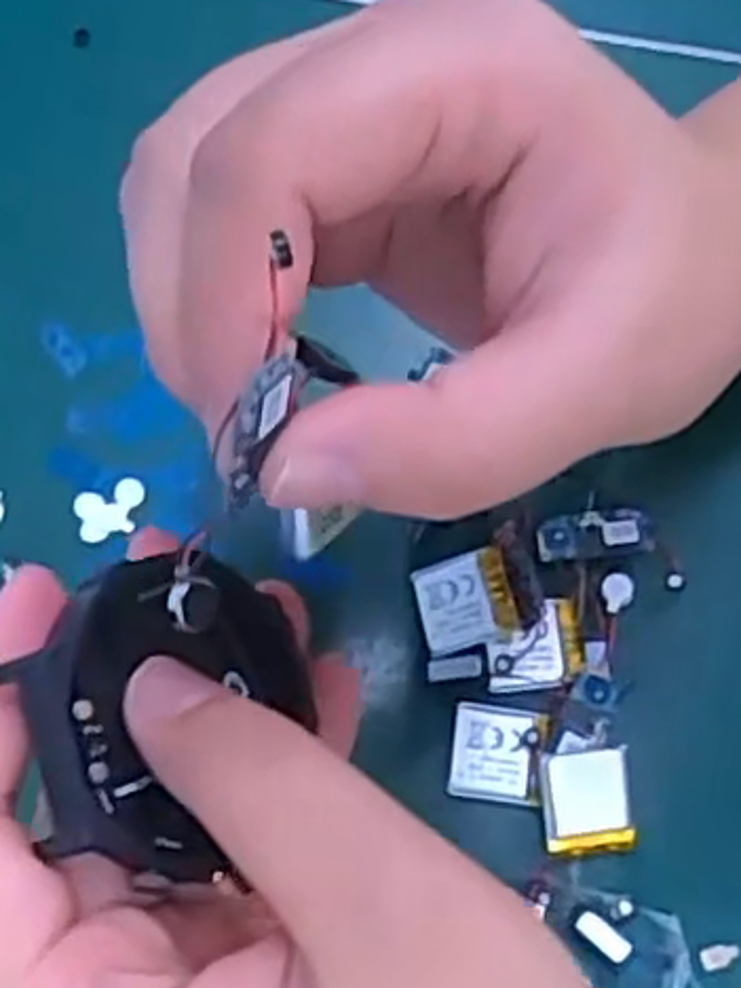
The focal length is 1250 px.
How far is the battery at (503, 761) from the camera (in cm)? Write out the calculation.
Edges: (504, 707), (491, 802)
Real size: about 2.2 cm
Apparent size = sqrt((504 - 491)^2 + (802 - 707)^2) = 96 px
Distance = focal length * real size / apparent size = 1250 * 2.2 / 96 = 28.6 cm
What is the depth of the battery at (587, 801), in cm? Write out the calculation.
Edges: (586, 751), (586, 853)
Real size: about 2.3 cm
Apparent size = 853 - 751 = 102 px
Distance = focal length * real size / apparent size = 1250 * 2.3 / 102 = 28.2 cm
